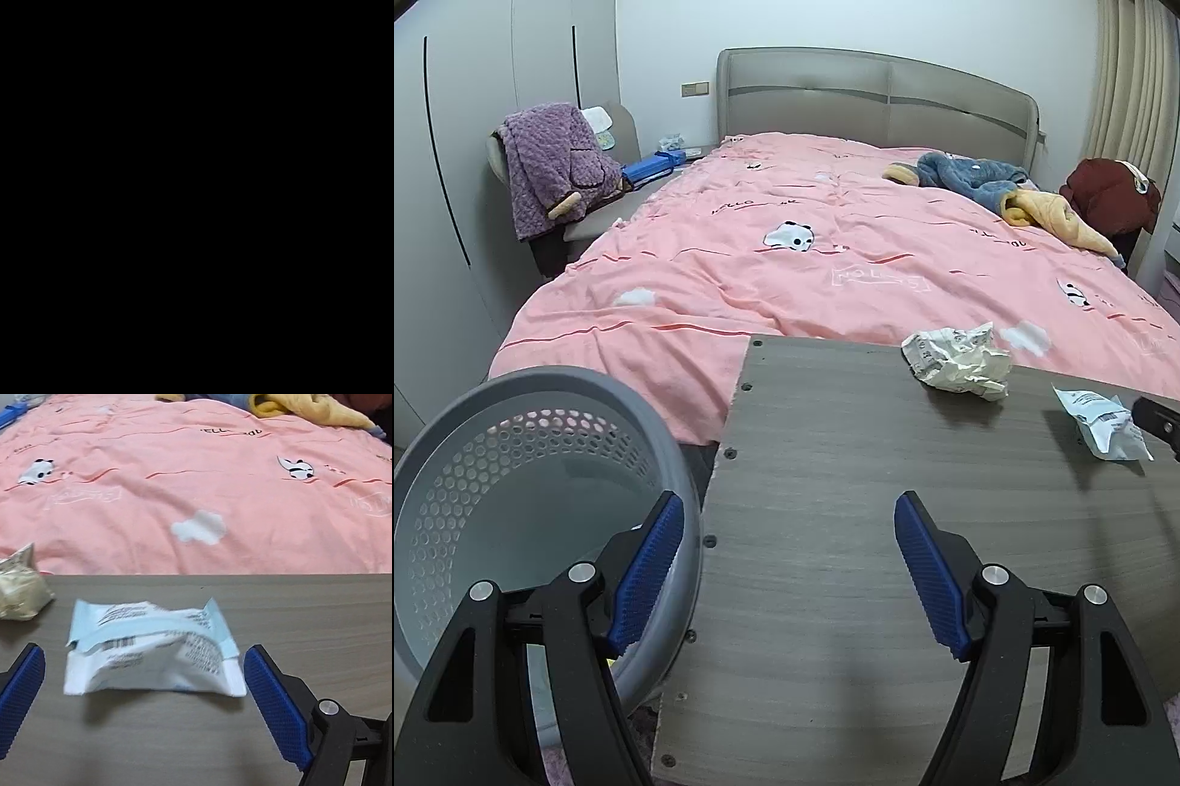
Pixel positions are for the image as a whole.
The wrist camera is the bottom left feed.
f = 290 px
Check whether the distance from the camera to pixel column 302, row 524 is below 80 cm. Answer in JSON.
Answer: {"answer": true}
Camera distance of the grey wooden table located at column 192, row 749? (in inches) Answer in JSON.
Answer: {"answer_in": 6.2}
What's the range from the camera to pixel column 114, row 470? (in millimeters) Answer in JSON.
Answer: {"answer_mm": 490}
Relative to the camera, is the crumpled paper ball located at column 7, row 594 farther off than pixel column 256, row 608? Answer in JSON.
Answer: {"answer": false}
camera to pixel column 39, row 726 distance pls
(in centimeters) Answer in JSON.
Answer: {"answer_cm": 15.5}
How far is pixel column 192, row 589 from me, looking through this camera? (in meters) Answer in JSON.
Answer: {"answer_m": 0.235}
